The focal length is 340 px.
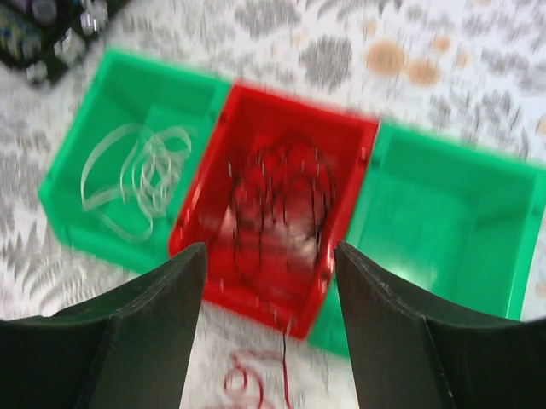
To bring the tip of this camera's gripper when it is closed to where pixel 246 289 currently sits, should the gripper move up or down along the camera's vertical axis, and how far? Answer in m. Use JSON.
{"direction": "down", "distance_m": 0.047}

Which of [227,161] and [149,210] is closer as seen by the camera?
[227,161]

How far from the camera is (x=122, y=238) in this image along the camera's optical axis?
33.1 centimetres

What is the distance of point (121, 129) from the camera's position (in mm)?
324

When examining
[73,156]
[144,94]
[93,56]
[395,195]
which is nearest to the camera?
[73,156]

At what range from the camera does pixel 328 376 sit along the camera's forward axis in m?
0.29

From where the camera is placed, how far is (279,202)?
319 mm

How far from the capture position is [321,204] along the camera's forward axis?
31.5 cm

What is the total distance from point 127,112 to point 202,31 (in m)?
0.13

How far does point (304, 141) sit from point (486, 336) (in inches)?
10.49

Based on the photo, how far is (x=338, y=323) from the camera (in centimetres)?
25.7

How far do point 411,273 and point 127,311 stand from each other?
0.898 feet

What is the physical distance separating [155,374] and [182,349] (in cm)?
2.5

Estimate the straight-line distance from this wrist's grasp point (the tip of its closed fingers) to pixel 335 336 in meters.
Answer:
0.14

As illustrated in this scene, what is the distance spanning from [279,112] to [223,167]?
2.53 inches

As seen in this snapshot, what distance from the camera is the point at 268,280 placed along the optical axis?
30.6 cm

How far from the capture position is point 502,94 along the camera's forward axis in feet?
1.06

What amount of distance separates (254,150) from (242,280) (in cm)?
12.6

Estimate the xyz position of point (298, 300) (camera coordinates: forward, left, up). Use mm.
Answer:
(297, -22, -82)

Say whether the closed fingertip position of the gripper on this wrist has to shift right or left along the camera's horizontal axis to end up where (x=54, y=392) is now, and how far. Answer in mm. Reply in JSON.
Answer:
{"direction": "left", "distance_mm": 34}

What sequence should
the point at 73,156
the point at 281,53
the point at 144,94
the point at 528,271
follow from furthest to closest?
the point at 281,53 → the point at 144,94 → the point at 73,156 → the point at 528,271

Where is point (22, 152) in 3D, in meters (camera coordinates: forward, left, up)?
(0.369, 0.279, 0.062)

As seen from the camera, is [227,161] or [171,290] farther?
[227,161]

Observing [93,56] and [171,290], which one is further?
[93,56]

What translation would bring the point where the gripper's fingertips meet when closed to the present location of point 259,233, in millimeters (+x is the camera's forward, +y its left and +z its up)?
(166, 11, -4)

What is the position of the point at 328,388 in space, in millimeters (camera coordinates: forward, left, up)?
(288, -48, -156)

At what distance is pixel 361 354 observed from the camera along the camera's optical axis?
108 millimetres
